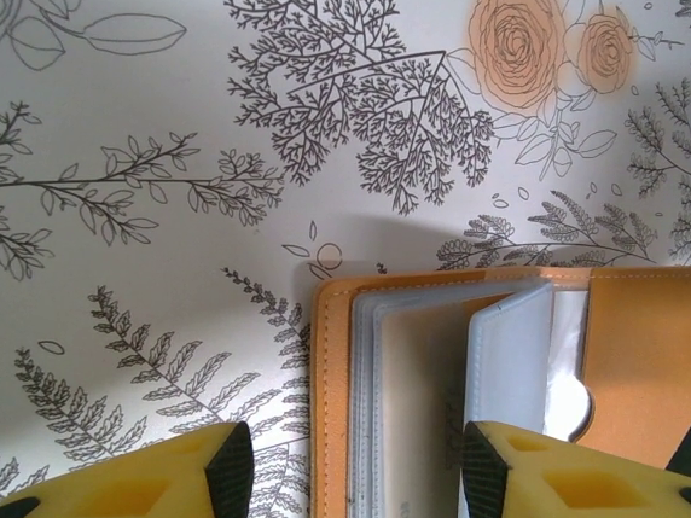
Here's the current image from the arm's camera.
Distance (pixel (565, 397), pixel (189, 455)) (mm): 137
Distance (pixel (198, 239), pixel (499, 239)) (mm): 95
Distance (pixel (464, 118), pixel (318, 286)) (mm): 67
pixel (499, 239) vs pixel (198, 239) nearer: pixel (198, 239)
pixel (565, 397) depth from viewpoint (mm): 163
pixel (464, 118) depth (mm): 142
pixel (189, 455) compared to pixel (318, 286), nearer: pixel (189, 455)
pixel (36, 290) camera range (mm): 99
